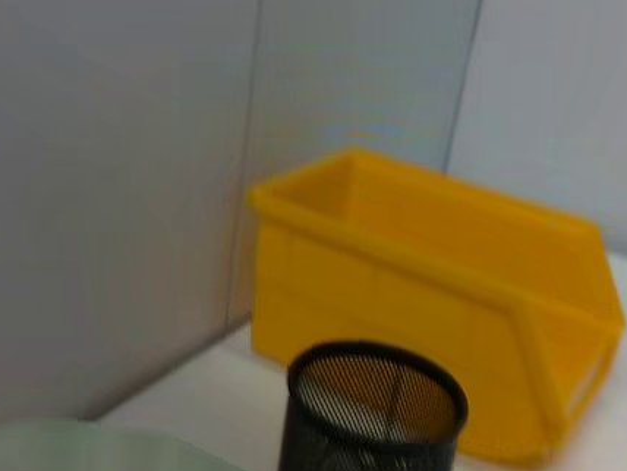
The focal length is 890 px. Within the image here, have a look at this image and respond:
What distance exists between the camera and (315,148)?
26.55 inches

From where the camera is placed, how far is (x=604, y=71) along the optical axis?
0.858 m

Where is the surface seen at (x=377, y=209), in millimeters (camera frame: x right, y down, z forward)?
(47, -20, 662)

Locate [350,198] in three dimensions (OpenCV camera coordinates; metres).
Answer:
(0.028, -0.027, 0.668)

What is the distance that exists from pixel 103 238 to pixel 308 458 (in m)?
0.177

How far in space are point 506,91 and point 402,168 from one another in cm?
29.9

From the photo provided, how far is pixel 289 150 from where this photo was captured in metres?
0.638

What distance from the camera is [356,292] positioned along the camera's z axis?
0.545 metres

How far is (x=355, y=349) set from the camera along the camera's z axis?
44.4 centimetres

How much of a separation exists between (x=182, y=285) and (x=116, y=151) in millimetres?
128

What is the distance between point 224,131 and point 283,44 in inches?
2.99

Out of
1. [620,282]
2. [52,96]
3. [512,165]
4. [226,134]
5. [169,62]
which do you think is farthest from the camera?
[512,165]

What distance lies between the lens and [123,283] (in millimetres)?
518

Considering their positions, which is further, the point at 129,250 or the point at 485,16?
the point at 485,16

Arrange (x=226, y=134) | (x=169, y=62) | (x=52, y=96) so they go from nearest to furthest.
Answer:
(x=52, y=96)
(x=169, y=62)
(x=226, y=134)

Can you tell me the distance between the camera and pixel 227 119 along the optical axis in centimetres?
55.6

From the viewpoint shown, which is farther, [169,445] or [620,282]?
[620,282]

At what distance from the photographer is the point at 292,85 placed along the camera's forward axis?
2.012 feet

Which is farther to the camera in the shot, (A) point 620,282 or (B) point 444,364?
(A) point 620,282

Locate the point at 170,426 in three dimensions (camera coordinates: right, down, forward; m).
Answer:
(-0.085, 0.114, 0.531)

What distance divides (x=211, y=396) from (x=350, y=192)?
0.631 feet

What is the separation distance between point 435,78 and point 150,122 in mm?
423

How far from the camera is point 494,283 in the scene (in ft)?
1.611
